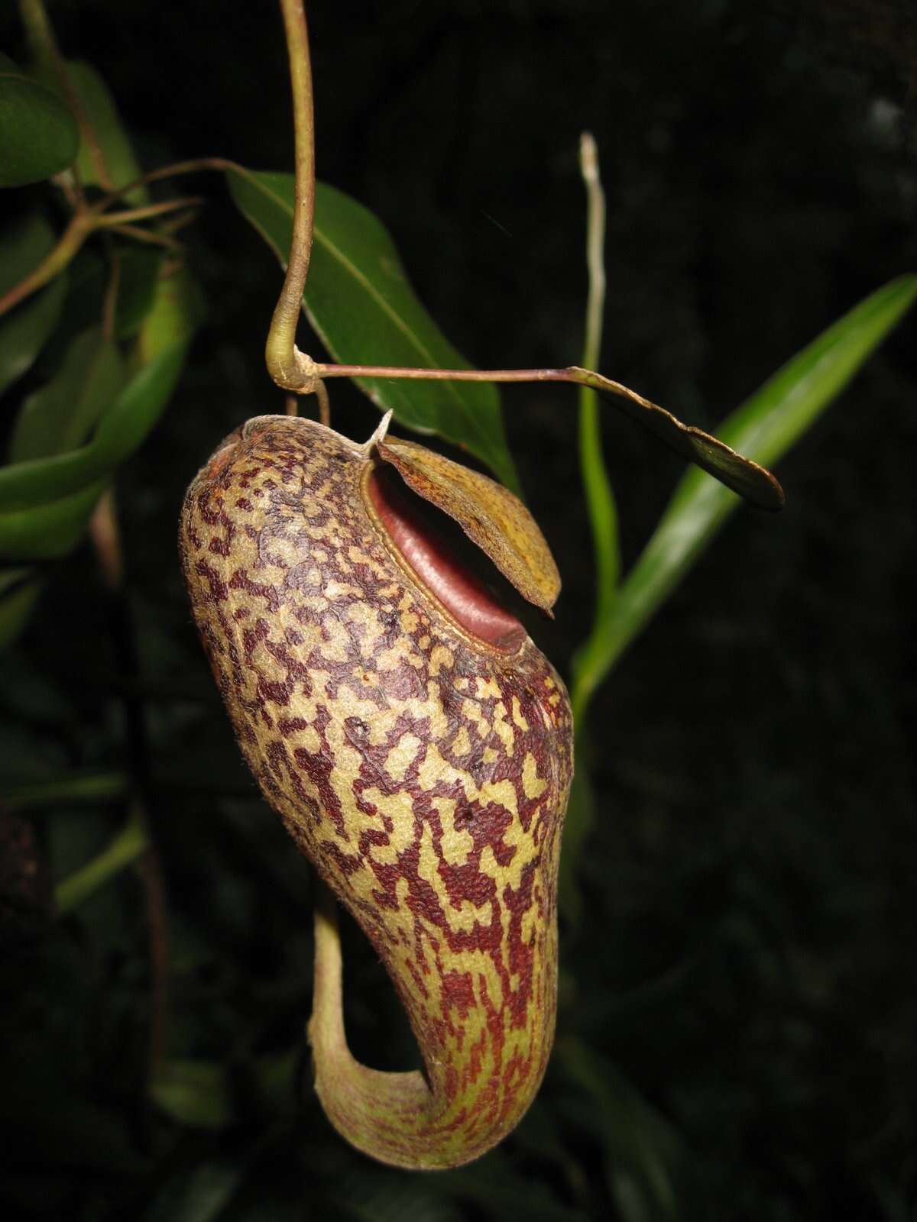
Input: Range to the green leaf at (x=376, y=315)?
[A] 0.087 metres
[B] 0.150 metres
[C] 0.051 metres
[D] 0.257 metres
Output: D
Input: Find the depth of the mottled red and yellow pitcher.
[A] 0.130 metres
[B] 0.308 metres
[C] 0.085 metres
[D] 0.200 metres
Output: D
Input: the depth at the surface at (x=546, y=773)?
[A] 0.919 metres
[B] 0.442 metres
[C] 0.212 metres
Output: C
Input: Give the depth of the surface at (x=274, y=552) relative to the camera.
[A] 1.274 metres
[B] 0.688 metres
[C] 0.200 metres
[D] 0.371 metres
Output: C
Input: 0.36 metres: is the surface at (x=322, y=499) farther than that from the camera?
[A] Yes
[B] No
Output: B
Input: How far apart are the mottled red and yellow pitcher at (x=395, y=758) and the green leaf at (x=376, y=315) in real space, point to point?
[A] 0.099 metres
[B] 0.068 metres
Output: A
